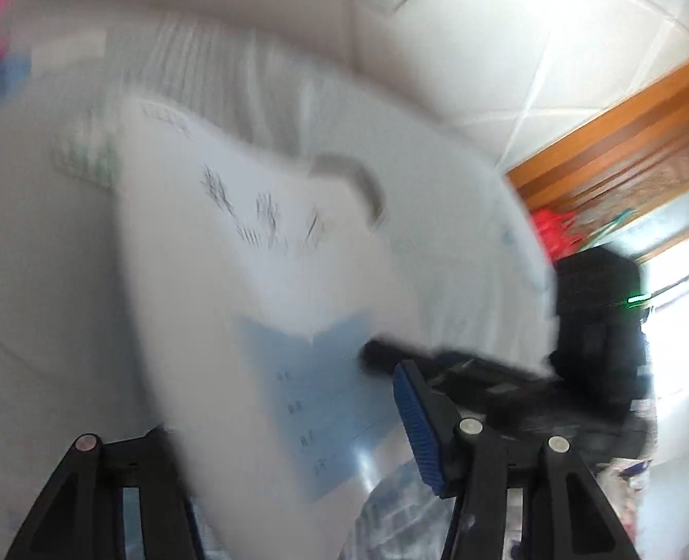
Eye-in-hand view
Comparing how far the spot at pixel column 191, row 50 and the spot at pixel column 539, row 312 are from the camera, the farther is the spot at pixel column 539, row 312.
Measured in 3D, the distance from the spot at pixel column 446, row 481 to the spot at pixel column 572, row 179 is 100.2cm.
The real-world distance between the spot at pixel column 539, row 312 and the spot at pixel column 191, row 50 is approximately 53.1cm.
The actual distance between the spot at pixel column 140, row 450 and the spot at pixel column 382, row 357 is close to 12.8cm.
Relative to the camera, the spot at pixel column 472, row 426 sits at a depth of 7.8cm.
